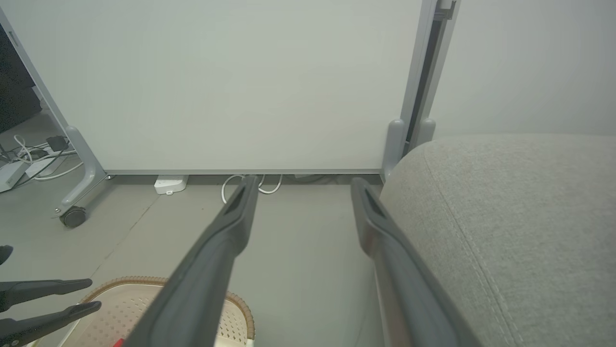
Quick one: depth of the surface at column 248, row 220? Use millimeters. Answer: Roughly 87 mm.
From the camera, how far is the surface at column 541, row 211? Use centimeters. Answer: The surface at column 541, row 211 sits about 19.8 cm away.
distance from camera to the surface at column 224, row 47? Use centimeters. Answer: 53.8 cm.
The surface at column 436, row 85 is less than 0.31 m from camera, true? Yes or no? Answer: no
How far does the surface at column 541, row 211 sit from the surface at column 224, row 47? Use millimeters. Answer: Somewhere around 613 mm.
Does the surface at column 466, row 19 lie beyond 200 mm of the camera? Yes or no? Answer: yes
